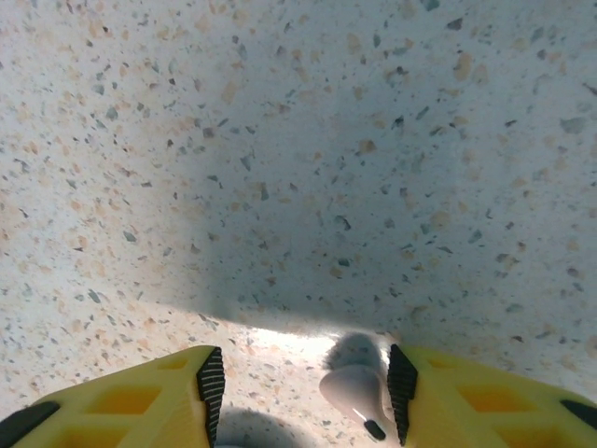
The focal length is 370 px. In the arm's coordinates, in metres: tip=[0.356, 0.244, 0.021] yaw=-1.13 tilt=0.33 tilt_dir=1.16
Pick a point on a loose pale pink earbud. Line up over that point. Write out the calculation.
Loose pale pink earbud: at (357, 392)
Going straight down, the gripper lands at: (313, 342)
Gap right in the image ≈ 0.014 m
Gap up in the image ≈ -0.006 m
Image right, in the arm's axes = (cos(yaw), sin(yaw)) = (cos(-1.13), sin(-1.13)) = (0.427, -0.904)
Image up, in the arm's axes = (-sin(yaw), cos(yaw)) = (0.904, 0.427)
Move = gap right × image right + gap up × image up = 0.014 × (0.427, -0.904) + (-0.006) × (0.904, 0.427) = (0.001, -0.015) m
New position = tip + move = (0.356, 0.244) + (0.001, -0.015) = (0.357, 0.229) m
Length of the move = √(0.001² + (-0.015)²) = 0.015 m
Lined up before the move (within 0.02 m)? 0.015 < 0.02, so yes
